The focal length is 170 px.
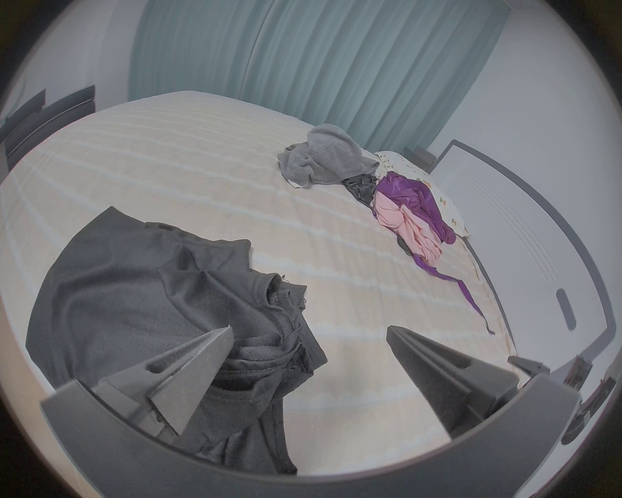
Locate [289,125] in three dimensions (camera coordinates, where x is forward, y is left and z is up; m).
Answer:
(0.732, 0.108, 0.628)

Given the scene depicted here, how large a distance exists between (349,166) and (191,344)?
466 millimetres

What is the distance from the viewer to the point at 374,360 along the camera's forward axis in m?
0.175

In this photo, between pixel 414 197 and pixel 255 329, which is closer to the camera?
pixel 255 329

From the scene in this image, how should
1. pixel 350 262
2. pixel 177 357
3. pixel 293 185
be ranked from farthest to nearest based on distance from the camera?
pixel 293 185 > pixel 350 262 > pixel 177 357

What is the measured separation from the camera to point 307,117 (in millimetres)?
1191

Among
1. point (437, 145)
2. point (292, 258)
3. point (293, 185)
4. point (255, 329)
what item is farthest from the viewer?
point (437, 145)

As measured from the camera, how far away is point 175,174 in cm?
23.3

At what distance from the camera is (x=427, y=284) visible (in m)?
0.318

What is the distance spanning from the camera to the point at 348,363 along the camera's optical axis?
0.162m

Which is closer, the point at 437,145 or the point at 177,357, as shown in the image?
the point at 177,357

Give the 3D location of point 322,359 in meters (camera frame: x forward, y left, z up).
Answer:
(0.154, -0.012, -0.113)

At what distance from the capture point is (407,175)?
2.314 ft

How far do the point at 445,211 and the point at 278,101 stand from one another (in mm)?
1455

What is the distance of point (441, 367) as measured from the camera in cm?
4.6

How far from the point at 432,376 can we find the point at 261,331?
13.5 cm

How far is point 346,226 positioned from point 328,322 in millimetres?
195

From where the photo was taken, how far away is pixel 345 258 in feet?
0.869

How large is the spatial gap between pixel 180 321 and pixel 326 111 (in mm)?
1589

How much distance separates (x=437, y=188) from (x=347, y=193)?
0.575 m

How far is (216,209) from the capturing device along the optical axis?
0.224 m

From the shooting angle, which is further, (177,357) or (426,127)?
(426,127)

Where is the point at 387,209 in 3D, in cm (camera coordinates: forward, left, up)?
(39.2, -19.2, 9.9)
